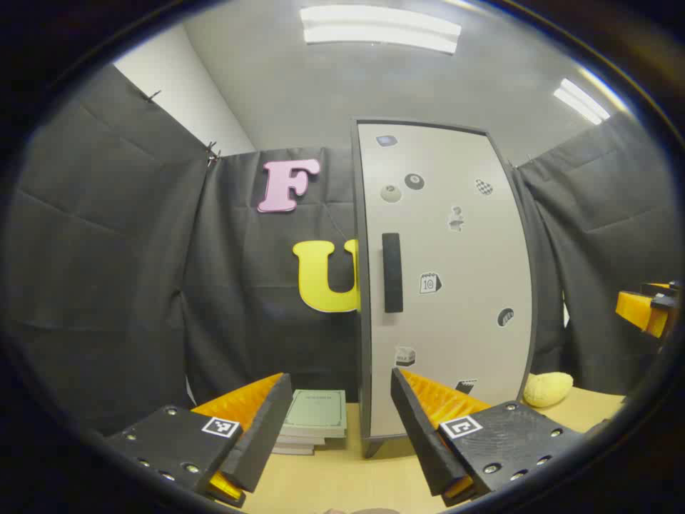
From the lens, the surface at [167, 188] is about 75.1 cm away.
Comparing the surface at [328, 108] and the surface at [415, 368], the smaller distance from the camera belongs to the surface at [415, 368].
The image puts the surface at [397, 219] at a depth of 43.2 cm.
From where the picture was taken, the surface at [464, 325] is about 38.1 cm away.
